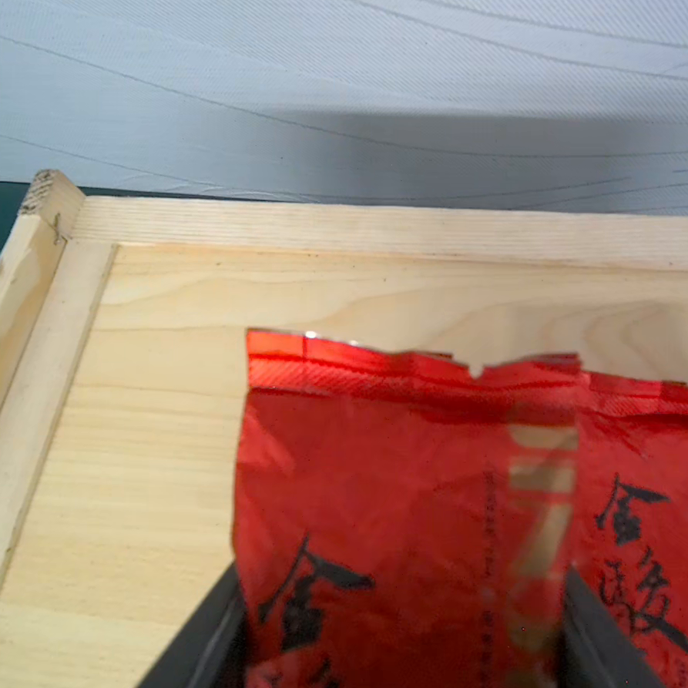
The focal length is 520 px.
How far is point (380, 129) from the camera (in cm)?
38.2
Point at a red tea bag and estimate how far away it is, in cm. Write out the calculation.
Position in the image: (373, 432)
Edges: (234, 548), (565, 566)
Apparent size = sqrt((565 - 234)^2 + (566 - 548)^2) = 331 px
Physical size ≈ 4.6 cm
Depth = focal length * physical size / apparent size = 520 * 4.6 / 331 = 7.2 cm
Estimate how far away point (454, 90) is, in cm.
34.1
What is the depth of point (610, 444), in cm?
12.9
